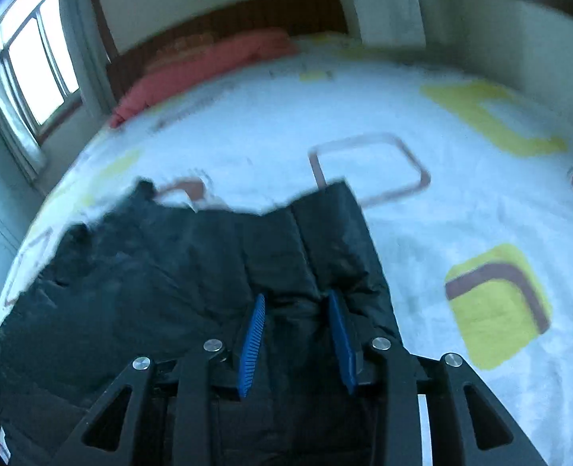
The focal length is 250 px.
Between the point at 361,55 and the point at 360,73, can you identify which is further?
the point at 361,55

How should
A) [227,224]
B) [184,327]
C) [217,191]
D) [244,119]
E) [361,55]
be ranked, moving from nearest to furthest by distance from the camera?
[184,327]
[227,224]
[217,191]
[244,119]
[361,55]

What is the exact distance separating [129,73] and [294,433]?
70.68 inches

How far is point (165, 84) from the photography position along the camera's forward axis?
2.797 ft

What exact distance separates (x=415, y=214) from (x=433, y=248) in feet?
0.13

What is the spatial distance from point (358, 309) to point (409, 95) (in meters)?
0.43

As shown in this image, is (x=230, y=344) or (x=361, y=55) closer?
(x=230, y=344)

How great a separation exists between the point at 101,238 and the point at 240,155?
214 mm

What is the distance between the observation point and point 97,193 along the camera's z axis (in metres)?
0.42

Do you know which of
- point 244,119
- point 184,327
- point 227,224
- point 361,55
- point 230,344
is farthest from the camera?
point 361,55

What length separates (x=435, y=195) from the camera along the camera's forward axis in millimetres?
206

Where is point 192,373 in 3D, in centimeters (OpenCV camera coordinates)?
(-2.7, 4.0, 5.9)

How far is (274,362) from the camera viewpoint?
0.10 metres

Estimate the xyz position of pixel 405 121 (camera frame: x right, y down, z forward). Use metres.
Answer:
(0.173, -0.164, 0.305)

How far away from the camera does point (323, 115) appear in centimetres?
36.2

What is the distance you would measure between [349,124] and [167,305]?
0.32 meters

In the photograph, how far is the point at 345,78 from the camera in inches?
18.98

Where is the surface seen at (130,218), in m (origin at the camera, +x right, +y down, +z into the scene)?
(-0.164, -0.015, 0.222)

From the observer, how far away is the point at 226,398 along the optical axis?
5.8 cm

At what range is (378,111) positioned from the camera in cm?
34.0

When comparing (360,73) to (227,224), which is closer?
(227,224)

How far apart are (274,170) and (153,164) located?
0.27 metres

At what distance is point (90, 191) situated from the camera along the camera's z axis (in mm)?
443
